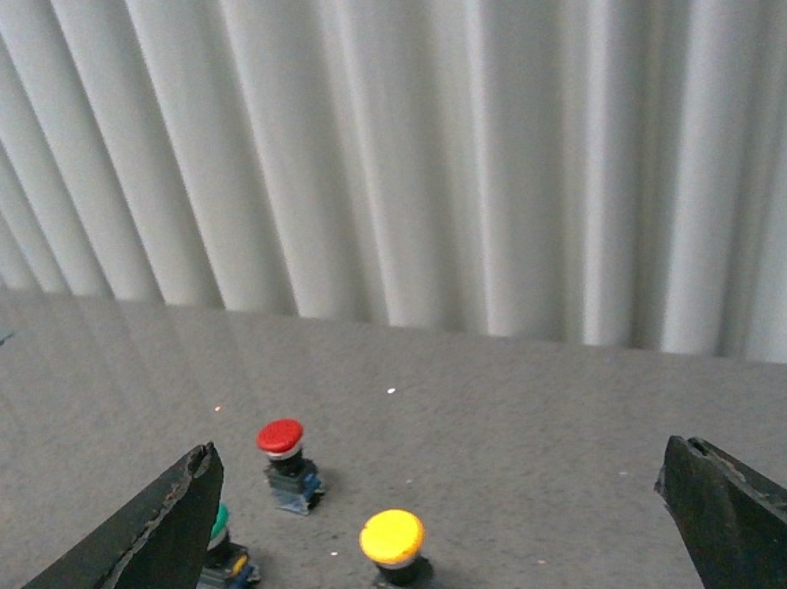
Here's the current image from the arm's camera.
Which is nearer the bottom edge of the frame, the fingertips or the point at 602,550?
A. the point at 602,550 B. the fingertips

A

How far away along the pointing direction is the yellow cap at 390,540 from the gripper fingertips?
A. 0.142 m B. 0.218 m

A

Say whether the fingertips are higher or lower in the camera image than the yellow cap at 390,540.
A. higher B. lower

A

